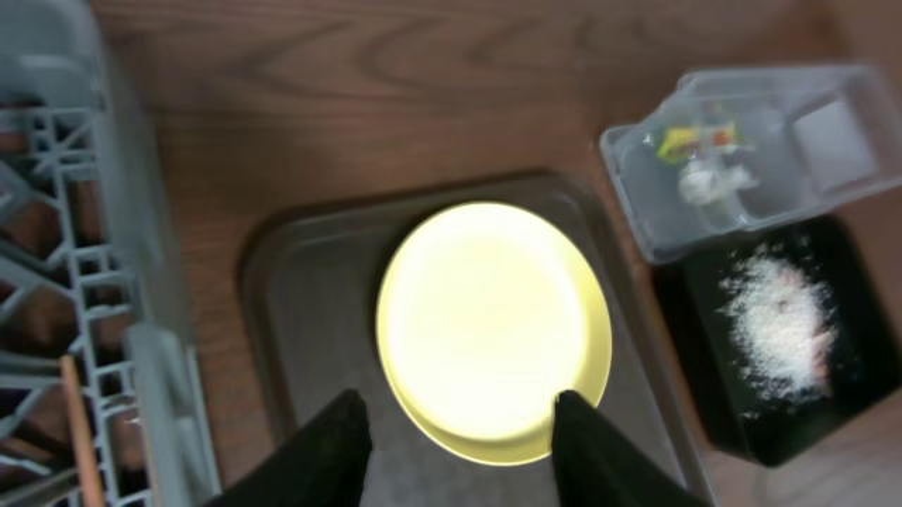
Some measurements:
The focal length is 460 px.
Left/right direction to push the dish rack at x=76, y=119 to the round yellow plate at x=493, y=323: right.
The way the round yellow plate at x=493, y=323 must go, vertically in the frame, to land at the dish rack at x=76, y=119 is up.
